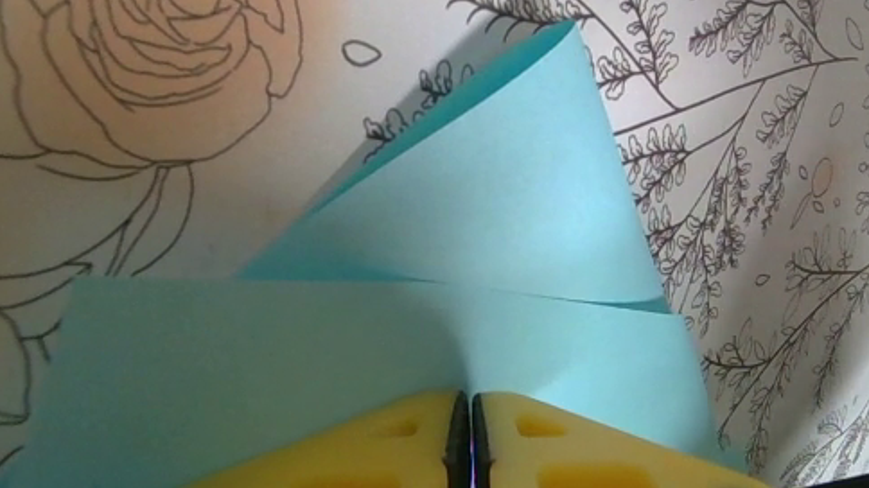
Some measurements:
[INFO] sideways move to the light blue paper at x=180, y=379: left: 29 mm
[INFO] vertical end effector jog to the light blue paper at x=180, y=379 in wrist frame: up: 23 mm
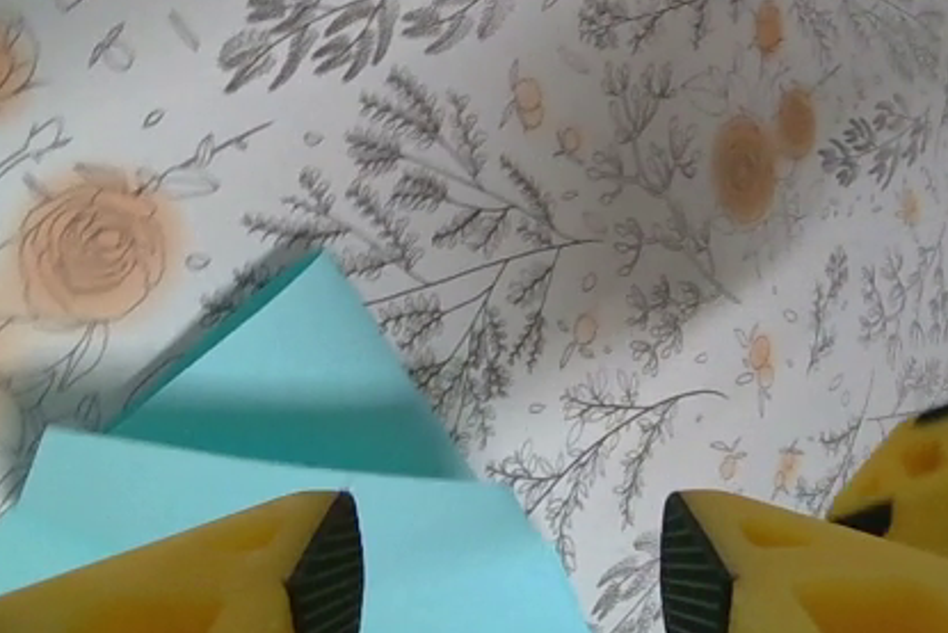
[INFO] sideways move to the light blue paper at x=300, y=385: left: 44 mm
